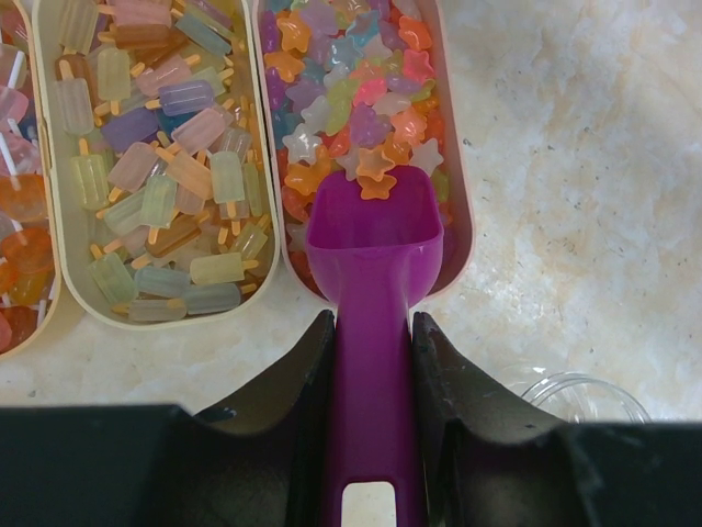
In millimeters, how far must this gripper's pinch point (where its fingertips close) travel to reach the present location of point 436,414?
67

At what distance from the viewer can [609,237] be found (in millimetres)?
299

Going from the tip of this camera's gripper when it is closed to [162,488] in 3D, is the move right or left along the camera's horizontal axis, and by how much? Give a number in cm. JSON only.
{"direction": "left", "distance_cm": 2.1}

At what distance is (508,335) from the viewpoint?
11.36 inches

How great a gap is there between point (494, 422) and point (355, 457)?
0.04 meters

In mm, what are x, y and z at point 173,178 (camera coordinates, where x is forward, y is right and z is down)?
(247, -90, -44)

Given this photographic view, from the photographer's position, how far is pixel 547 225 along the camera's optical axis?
0.30 m

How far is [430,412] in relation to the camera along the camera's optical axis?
0.09 meters

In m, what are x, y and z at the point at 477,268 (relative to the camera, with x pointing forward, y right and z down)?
(0.290, 0.079, 0.003)

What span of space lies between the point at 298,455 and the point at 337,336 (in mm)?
61

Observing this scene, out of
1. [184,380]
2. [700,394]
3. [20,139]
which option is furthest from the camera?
[700,394]

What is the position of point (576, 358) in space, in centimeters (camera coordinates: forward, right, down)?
(29.1, 14.3, 6.0)

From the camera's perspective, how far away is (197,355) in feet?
0.89

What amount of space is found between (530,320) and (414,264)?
0.17m

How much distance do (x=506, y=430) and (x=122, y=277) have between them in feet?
0.74

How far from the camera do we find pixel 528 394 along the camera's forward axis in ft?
0.94

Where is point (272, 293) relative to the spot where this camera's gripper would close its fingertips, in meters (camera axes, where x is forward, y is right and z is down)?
(0.128, -0.053, -0.002)

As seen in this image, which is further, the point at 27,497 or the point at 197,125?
the point at 197,125

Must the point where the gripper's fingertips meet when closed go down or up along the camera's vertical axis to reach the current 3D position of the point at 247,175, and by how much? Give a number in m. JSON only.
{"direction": "up", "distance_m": 0.065}

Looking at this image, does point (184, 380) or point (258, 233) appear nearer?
point (258, 233)

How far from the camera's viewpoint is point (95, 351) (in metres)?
0.27

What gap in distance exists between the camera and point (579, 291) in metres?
0.29

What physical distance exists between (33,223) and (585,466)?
0.870 feet

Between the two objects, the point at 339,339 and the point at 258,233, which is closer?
the point at 339,339

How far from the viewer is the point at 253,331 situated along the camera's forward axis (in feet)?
0.90

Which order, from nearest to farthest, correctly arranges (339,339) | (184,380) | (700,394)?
(339,339)
(184,380)
(700,394)
